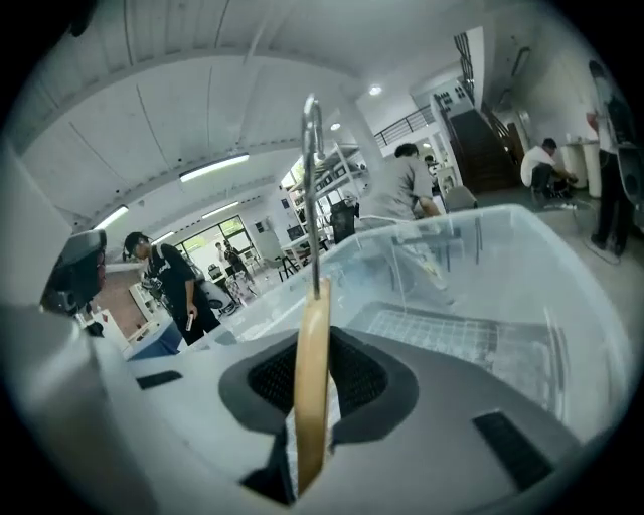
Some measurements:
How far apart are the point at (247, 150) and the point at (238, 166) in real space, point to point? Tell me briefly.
Roughly 0.66 meters.
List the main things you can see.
There is a wooden object with a metal hook, a gripper, a translucent plastic bin, several people, chairs, shelves, a staircase and ceiling lights.
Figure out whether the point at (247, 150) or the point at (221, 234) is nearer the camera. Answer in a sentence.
It's the point at (247, 150).
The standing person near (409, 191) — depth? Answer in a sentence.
I'd estimate 0.92 meters.
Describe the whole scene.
A gripper holds an object with a light wooden bar and a metal hook, which looks like a hanger, in front of a large translucent plastic bin. Behind it is a bright, white-walled room with a staircase, shelves and ceiling lights. Several people are standing, bending or crouching around the room.
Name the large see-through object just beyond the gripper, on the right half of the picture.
A translucent plastic bin
